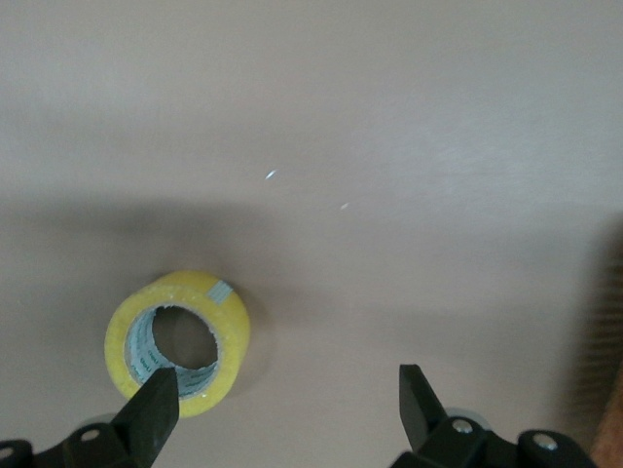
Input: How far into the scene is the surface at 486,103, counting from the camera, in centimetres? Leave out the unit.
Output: 31.1
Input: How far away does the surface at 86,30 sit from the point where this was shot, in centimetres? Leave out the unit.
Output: 30.8
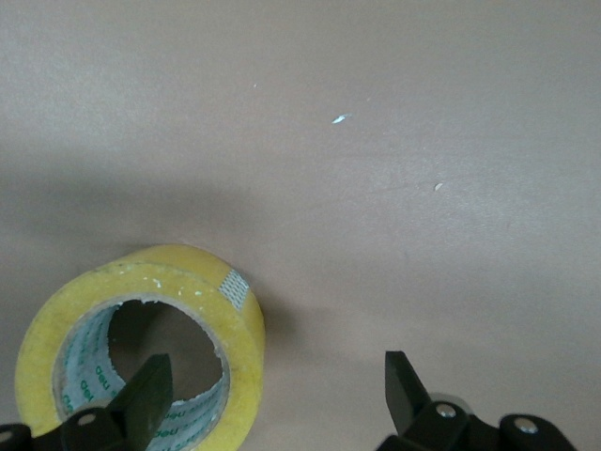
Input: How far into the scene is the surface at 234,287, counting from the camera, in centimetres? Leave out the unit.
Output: 18.2
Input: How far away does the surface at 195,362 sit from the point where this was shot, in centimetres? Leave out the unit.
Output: 21.1
